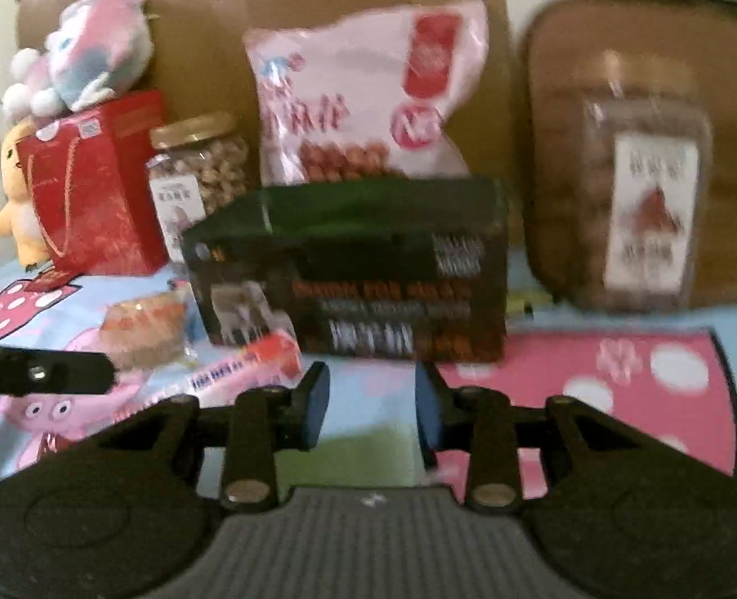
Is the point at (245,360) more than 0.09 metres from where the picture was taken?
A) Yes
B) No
A
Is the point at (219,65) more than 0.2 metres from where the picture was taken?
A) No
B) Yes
B
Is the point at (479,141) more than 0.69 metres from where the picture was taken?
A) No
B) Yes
A
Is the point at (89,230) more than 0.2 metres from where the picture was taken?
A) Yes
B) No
A
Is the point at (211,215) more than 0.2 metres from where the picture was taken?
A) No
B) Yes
B
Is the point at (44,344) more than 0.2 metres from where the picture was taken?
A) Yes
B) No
A
